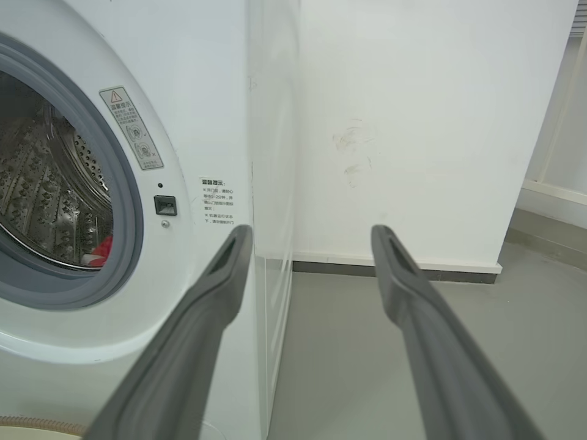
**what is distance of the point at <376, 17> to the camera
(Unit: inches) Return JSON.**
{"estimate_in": 28.9}

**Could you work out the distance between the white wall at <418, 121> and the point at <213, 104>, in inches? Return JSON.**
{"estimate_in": 28.1}

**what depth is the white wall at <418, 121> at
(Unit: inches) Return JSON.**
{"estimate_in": 32.3}

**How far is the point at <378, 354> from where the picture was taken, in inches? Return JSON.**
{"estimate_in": 29.3}

